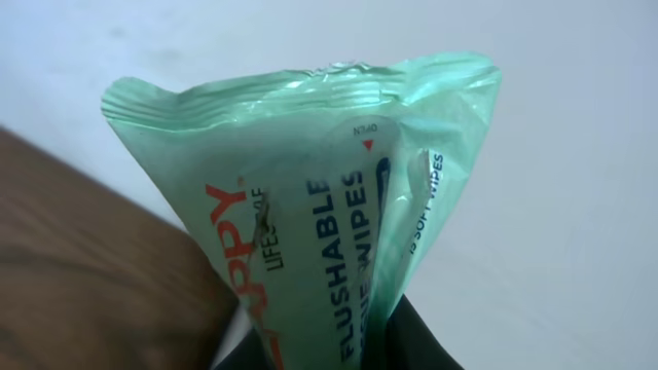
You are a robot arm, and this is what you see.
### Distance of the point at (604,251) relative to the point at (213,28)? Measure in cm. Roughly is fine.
~33 cm

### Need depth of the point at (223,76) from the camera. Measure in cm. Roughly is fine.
~23 cm

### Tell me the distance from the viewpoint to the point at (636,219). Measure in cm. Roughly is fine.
~24 cm

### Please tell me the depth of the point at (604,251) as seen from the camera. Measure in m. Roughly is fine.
~0.26 m

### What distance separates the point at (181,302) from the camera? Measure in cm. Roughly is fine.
~28 cm

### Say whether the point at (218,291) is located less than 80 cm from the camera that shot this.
yep

